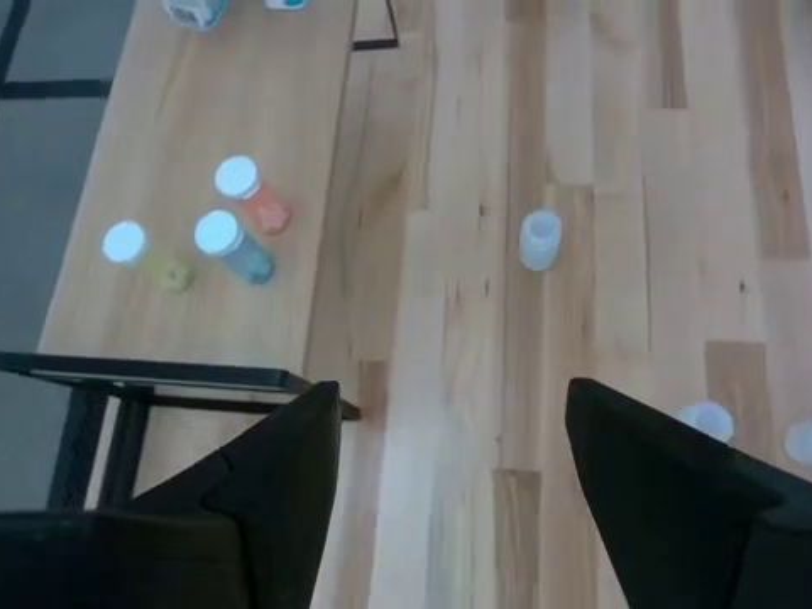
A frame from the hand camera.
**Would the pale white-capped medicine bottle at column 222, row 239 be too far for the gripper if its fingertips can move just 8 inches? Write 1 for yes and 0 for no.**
1

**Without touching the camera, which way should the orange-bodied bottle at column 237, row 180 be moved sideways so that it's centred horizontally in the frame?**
Right.

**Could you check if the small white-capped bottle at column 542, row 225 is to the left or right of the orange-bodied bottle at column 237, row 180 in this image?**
Right.

